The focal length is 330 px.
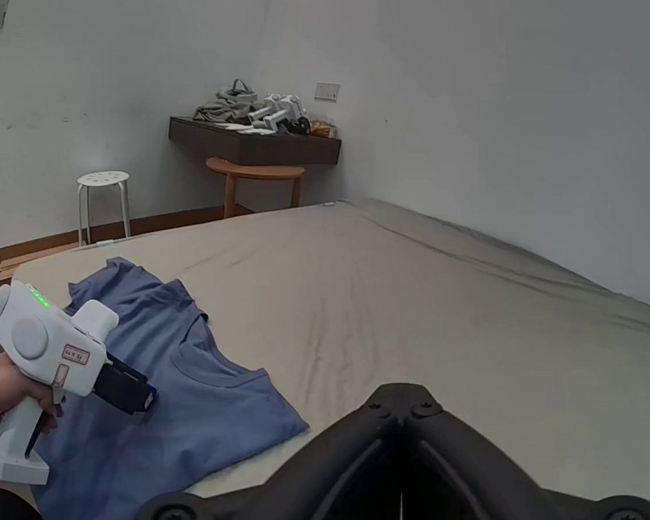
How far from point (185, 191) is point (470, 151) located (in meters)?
1.82

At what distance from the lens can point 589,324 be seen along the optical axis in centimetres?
68.4

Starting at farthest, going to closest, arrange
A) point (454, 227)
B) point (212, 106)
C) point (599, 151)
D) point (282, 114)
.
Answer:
1. point (212, 106)
2. point (282, 114)
3. point (454, 227)
4. point (599, 151)

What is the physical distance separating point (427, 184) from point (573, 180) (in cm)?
64.0

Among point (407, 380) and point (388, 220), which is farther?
point (388, 220)

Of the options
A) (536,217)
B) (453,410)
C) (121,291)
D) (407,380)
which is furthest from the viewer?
(536,217)

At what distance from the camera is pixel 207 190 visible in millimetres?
2254

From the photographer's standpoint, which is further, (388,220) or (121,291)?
(388,220)

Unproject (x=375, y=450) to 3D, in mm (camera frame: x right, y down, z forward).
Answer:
(11, 50, 77)

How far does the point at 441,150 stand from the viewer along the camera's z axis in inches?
51.69

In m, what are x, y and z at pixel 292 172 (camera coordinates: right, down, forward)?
(-0.145, -0.369, 1.371)

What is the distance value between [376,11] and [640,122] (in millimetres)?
1348

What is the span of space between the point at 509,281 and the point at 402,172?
0.78 meters

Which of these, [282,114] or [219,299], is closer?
[219,299]

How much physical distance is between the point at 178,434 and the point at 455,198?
131.0cm

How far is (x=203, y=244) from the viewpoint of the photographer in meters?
0.88

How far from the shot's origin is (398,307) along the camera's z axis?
2.329 feet

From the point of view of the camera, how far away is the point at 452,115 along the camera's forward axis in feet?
4.05

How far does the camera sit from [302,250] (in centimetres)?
92.4

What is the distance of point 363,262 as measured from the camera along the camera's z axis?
90.7 centimetres

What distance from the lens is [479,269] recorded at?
0.95 meters

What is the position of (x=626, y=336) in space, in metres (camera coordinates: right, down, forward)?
(0.815, 0.232, 0.623)

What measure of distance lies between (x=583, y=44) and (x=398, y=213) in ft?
3.49
